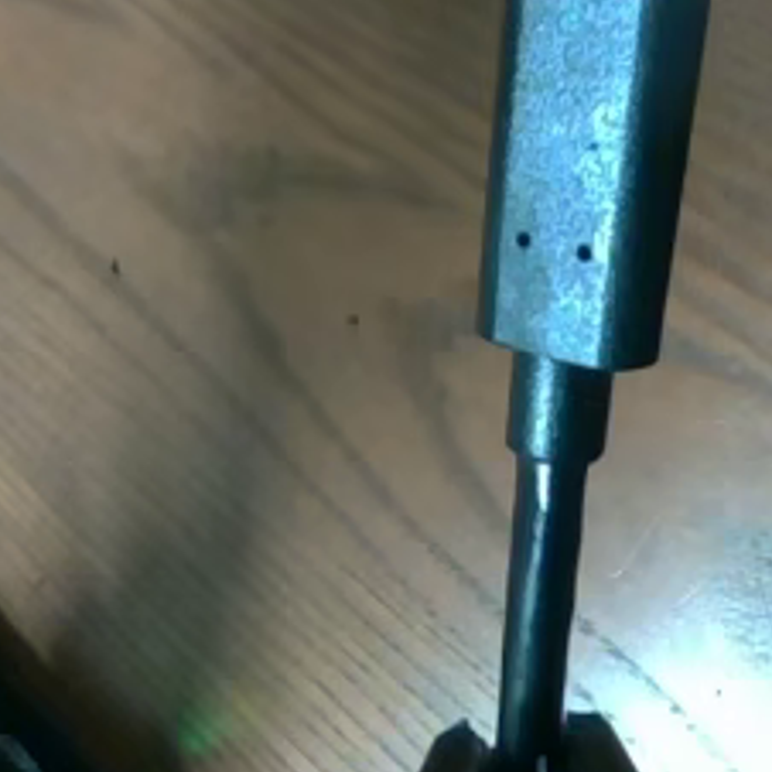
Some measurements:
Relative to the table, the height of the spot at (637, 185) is 17 centimetres.
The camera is 24 centimetres above the table.
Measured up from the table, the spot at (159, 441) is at 0 centimetres.
